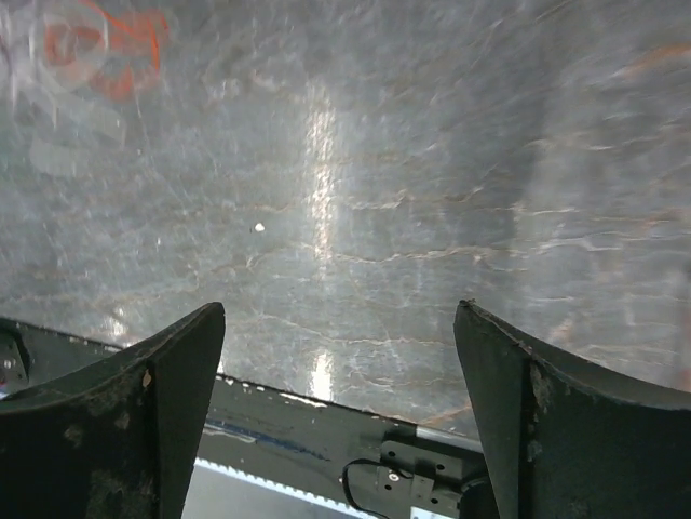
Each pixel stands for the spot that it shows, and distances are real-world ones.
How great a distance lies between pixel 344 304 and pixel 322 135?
12.4cm

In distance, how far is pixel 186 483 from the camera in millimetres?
113

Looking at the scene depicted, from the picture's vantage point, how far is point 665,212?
9.17 inches

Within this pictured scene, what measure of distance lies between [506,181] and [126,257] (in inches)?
12.45

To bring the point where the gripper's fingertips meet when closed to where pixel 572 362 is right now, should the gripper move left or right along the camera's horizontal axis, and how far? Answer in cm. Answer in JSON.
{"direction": "right", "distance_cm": 5.2}

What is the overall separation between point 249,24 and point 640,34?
0.711ft

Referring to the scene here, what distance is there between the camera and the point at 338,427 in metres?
0.368

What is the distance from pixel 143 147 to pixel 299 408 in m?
0.252

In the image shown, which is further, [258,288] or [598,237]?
[258,288]

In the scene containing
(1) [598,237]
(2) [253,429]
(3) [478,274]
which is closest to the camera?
(1) [598,237]

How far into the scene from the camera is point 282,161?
0.291 m

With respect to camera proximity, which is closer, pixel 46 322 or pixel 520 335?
pixel 520 335

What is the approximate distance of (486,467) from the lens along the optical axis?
328 mm

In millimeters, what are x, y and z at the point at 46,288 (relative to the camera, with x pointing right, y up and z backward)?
(-299, -28, -420)

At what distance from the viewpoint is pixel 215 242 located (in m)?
0.335

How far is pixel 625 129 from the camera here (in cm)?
22.4

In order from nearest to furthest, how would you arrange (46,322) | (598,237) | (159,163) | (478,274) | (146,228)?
(598,237)
(478,274)
(159,163)
(146,228)
(46,322)

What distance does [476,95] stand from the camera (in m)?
0.240

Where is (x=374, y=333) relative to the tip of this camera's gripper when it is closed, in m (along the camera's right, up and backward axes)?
(0.025, -0.038, -0.172)

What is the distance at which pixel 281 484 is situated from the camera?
419 mm

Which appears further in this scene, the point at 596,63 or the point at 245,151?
the point at 245,151

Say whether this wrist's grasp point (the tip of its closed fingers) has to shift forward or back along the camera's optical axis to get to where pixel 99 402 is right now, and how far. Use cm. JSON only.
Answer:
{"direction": "back", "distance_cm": 7.6}

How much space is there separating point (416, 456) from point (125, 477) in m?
0.307

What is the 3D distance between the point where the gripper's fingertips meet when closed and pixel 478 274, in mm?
159

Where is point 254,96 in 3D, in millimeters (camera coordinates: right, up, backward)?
(-60, 109, -280)

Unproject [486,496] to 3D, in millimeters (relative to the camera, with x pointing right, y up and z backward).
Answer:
(106, -176, -311)

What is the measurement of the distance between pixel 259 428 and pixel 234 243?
18.7 cm
